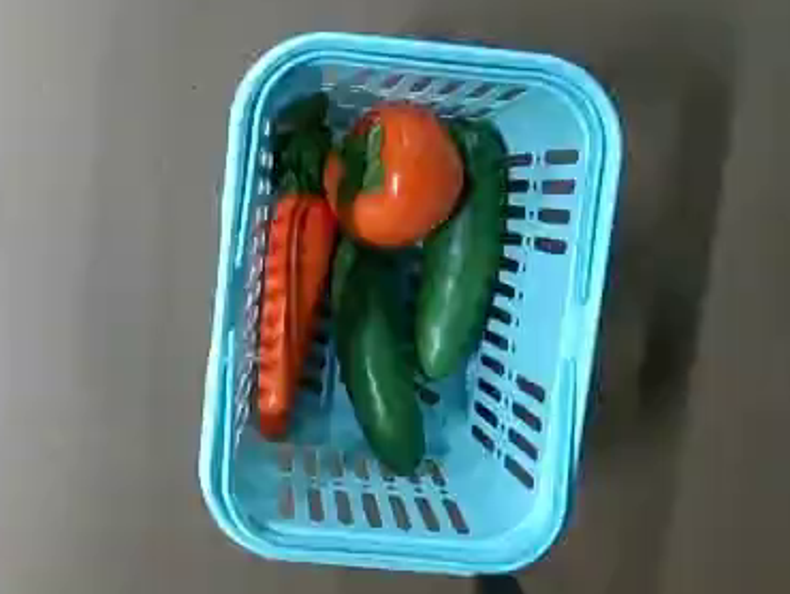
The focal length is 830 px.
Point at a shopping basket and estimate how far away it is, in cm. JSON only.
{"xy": [564, 396], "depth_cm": 44.3}
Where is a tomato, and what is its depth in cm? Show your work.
Pixel: (396, 176)
Opposite edges: (343, 228), (444, 127)
Apparent size = √((444 - 343)² + (228 - 127)²) = 143 px
Real size ≈ 8.5 cm
Depth = focal length × real size / apparent size = 830 × 8.5 / 143 = 49.3 cm
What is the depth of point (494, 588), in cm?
13.0
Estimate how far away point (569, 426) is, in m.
0.44
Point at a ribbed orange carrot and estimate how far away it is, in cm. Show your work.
Pixel: (282, 313)
Opposite edges: (280, 433), (305, 193)
Apparent size = √((305 - 280)² + (433 - 193)²) = 241 px
Real size ≈ 16.4 cm
Depth = focal length × real size / apparent size = 830 × 16.4 / 241 = 56.5 cm
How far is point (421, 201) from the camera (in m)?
0.49
